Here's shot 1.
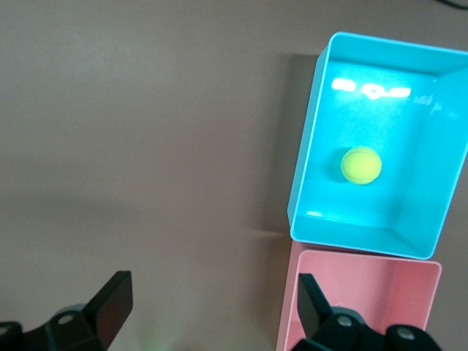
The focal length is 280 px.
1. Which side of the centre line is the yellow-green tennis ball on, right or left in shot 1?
Right
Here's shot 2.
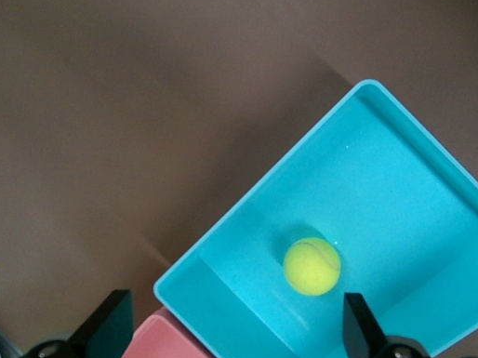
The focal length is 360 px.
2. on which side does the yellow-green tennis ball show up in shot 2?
Right
